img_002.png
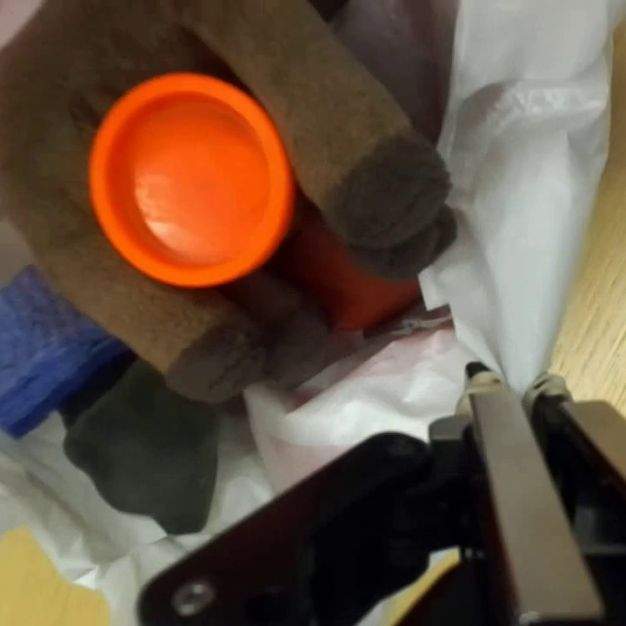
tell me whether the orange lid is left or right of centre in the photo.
left
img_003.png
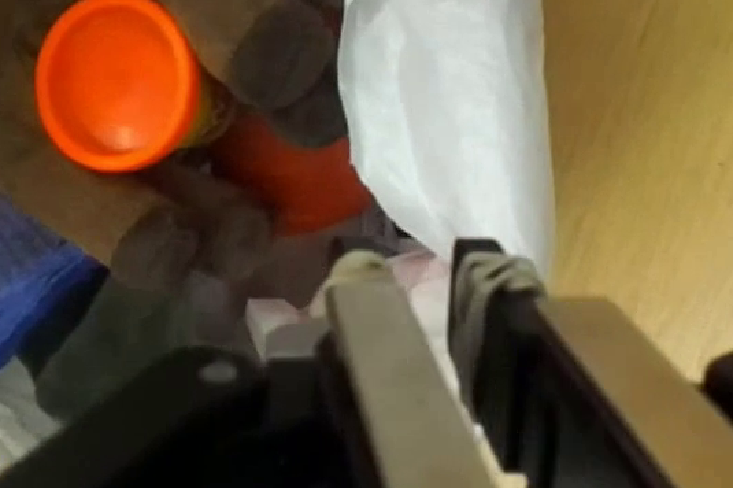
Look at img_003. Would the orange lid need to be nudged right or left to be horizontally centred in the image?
right
